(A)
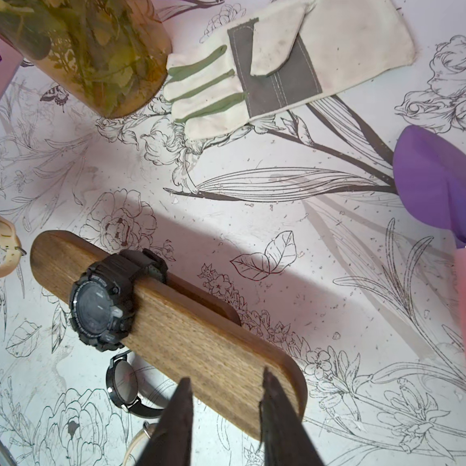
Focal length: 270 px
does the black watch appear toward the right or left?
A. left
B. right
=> A
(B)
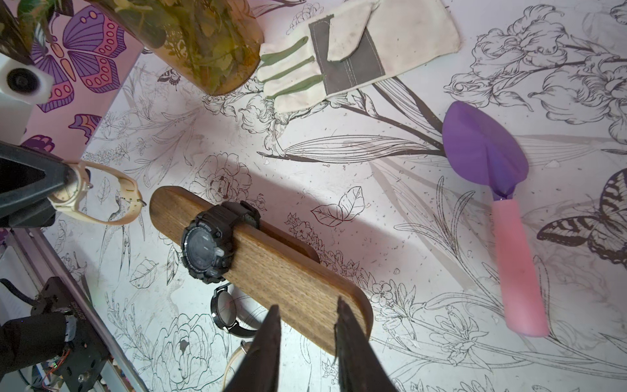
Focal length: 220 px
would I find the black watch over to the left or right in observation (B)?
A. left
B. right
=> A
